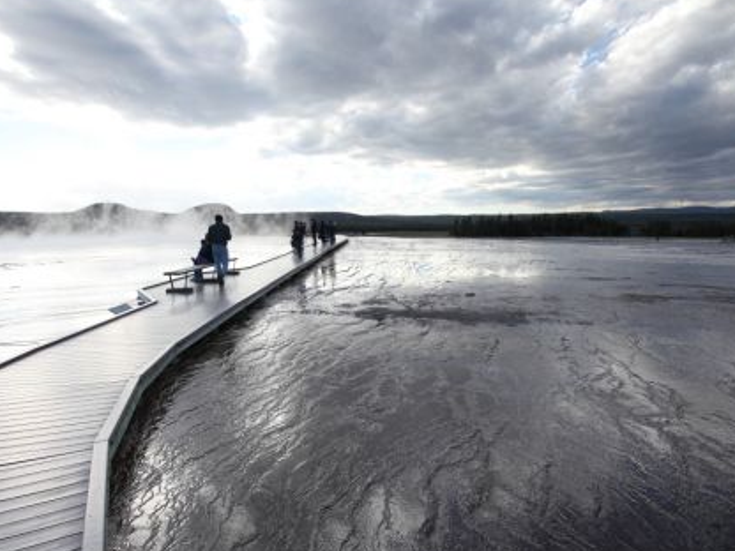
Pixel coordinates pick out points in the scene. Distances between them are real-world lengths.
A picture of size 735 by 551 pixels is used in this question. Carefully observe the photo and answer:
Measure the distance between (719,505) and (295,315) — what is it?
9.26 m

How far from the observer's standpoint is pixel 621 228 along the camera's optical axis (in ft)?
219

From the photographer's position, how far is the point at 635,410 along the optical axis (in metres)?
5.69

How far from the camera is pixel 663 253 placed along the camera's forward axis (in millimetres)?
34321

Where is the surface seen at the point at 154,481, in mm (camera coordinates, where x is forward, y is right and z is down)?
(4331, -1996, 1947)

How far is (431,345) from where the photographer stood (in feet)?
28.8

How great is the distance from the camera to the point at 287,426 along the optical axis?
5451 mm

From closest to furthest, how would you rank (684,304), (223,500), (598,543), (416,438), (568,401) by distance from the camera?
(598,543), (223,500), (416,438), (568,401), (684,304)

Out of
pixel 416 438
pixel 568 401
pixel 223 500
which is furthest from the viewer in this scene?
pixel 568 401

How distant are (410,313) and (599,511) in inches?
324

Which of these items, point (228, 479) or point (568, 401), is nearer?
point (228, 479)

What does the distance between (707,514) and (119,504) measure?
495cm

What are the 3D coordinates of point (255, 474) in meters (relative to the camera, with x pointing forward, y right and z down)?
(4.41, -1.08, 1.93)

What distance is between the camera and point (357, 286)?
1640 centimetres

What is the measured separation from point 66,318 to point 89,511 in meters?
8.72

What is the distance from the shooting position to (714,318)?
11.0 metres

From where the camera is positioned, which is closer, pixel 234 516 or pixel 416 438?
pixel 234 516

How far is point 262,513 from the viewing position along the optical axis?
3.81 m

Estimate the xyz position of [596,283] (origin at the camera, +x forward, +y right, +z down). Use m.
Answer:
(17.64, 8.83, 0.35)

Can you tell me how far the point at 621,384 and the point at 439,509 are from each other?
14.0 ft

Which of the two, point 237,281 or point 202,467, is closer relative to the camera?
point 202,467

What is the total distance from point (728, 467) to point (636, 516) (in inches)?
60.0

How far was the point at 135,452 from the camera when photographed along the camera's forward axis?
484cm
